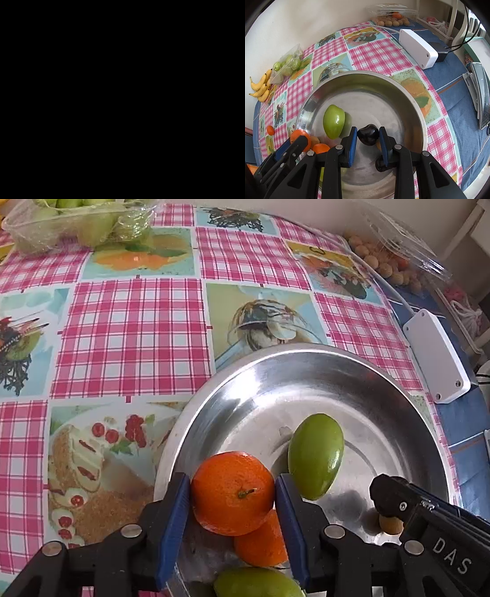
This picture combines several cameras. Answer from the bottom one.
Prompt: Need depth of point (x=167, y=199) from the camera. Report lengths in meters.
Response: Point (x=167, y=199) sits about 0.314 m away.

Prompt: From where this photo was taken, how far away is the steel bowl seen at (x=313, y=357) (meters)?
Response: I'd estimate 0.200 m.

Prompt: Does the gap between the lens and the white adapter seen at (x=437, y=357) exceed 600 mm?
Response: no

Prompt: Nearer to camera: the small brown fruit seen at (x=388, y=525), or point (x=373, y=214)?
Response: The small brown fruit seen at (x=388, y=525) is nearer.

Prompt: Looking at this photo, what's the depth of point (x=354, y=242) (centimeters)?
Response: It's roughly 38.4 cm from the lens.

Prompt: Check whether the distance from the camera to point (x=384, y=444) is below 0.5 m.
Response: yes

